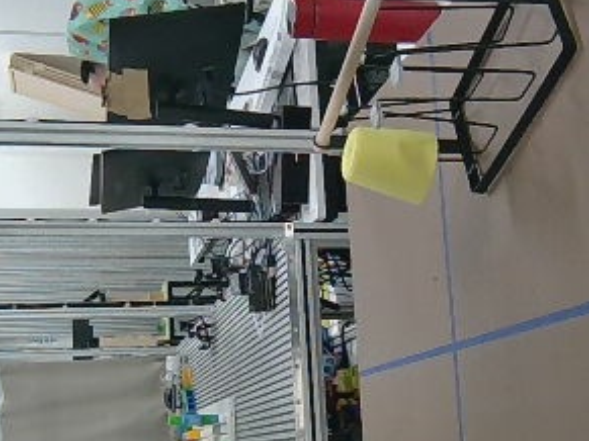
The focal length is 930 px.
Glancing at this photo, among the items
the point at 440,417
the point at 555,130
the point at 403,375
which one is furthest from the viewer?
the point at 403,375

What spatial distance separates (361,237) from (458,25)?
455 mm

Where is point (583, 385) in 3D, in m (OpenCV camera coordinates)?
(0.259, 0.147, 0.822)

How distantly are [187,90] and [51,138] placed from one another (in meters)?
0.971

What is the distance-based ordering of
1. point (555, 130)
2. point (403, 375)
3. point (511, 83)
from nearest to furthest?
point (555, 130)
point (511, 83)
point (403, 375)

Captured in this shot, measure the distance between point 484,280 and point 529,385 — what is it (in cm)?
14.9

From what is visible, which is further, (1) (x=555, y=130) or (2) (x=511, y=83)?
(2) (x=511, y=83)

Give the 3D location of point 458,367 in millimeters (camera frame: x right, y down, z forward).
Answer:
(195, 174, 1097)

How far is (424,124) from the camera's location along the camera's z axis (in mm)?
1220

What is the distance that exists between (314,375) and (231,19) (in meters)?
0.859

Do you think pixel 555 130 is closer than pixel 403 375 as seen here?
Yes

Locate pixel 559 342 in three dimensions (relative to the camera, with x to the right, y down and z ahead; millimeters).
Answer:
(248, 114, 863)

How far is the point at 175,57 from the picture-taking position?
2.294m

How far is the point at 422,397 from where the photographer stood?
3.989 feet

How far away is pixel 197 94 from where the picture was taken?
2.416 metres

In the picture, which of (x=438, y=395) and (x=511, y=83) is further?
(x=438, y=395)

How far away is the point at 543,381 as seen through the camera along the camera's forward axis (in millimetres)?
892

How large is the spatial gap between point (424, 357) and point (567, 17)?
50.7 cm

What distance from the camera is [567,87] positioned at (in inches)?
33.82

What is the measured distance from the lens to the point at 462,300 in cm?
108.4

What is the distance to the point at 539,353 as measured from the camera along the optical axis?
0.902 meters

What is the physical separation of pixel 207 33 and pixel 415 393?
1283 mm

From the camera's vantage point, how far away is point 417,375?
122.4cm
